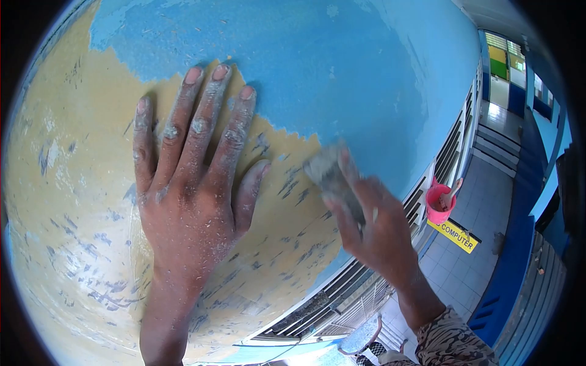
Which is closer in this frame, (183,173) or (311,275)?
(183,173)

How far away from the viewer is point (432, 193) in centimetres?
63.0

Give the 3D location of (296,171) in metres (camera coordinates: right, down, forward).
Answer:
(0.007, -0.022, 0.214)

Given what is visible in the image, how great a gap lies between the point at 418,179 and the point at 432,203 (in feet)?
1.070

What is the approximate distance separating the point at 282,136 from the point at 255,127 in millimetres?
32

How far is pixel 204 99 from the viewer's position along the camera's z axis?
0.116m

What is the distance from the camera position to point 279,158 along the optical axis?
0.194 metres

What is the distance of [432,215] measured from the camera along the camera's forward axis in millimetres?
604

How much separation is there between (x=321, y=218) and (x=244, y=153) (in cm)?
16.1

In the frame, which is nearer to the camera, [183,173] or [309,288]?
[183,173]

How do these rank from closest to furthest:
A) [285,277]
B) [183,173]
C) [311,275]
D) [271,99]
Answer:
[183,173] → [271,99] → [285,277] → [311,275]

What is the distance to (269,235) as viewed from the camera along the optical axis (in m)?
0.238

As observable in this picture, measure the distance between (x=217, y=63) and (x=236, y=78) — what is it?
0.022 metres

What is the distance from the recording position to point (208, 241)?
13.3 centimetres

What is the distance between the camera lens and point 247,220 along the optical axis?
0.164 metres

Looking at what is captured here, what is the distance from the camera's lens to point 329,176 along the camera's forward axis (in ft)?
0.721

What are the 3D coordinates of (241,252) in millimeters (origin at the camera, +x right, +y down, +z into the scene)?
(-62, 78, 222)

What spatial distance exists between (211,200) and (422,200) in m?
0.852

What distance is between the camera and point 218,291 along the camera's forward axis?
0.232 metres

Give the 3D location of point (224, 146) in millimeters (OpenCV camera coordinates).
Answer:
(-49, -33, 131)

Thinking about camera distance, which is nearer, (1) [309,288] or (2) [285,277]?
(2) [285,277]

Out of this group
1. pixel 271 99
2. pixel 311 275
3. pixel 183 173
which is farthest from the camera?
pixel 311 275

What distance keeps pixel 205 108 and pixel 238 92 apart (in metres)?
0.038
